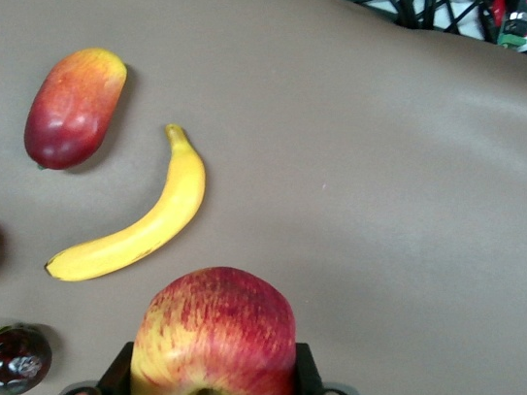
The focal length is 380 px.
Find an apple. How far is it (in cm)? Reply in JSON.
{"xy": [214, 357], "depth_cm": 12.5}
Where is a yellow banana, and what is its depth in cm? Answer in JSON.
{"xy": [99, 256], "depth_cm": 35.0}
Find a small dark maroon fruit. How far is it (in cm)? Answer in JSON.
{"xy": [16, 357], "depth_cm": 34.4}
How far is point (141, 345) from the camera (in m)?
0.133
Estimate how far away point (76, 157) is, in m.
0.344
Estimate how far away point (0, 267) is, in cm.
38.1
